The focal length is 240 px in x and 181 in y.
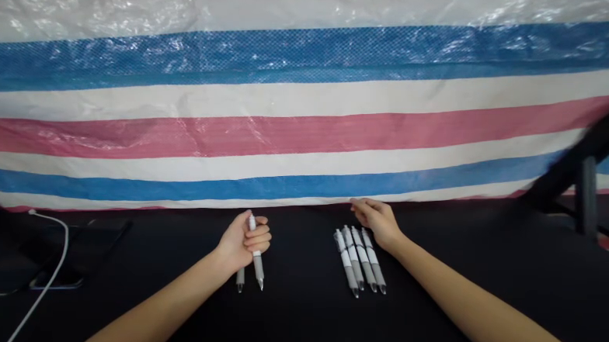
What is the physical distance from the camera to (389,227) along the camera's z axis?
41.2 cm

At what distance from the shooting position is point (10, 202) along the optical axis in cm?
41.5

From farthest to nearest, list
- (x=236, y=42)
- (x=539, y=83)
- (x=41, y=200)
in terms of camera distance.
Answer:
(x=41, y=200) → (x=539, y=83) → (x=236, y=42)

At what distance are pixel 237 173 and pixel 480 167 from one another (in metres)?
0.43

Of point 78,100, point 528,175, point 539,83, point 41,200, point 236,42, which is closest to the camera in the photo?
point 236,42

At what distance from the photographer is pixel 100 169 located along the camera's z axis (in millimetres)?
333

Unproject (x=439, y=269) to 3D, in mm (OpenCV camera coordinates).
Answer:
(175, 172, 352)

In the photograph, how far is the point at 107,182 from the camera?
1.200 ft

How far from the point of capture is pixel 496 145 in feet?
1.49

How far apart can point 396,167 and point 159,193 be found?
40.3 centimetres

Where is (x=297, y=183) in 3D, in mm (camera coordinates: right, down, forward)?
(-14, 27, 419)

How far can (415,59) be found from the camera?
289 mm

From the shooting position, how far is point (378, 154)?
39.9 cm

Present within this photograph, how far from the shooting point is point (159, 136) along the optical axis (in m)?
0.32

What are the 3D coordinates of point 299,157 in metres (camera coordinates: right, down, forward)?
(-0.008, -0.027, 0.378)

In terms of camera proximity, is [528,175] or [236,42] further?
[528,175]

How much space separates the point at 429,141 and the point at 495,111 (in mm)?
97

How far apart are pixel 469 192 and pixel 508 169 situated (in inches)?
3.24

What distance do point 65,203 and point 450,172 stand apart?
725 mm

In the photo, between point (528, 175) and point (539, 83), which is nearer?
point (539, 83)

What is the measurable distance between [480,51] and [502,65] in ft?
0.15

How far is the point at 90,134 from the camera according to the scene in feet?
0.97
